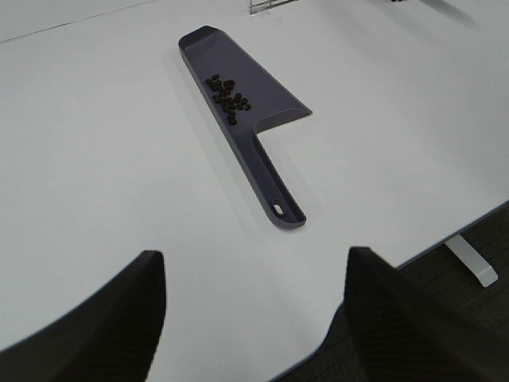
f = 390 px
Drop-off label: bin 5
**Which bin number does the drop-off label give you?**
Bin 5

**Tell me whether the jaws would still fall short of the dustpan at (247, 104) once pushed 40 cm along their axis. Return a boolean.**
false

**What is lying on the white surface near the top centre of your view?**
A dark dustpan

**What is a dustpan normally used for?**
It is used to collect dirt and debris swept up from a surface.

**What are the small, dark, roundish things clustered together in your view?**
Small dark beans or pellets

